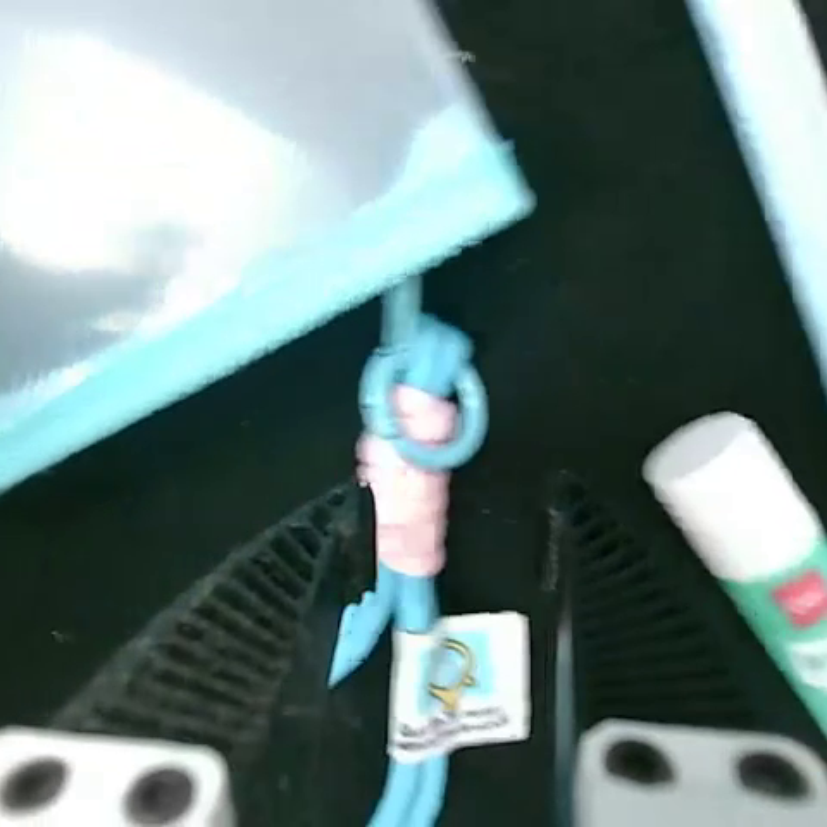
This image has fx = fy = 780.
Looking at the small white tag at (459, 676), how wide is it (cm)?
2.8
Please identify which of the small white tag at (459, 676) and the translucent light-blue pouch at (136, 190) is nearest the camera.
translucent light-blue pouch
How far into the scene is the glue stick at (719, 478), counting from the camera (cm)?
12.7
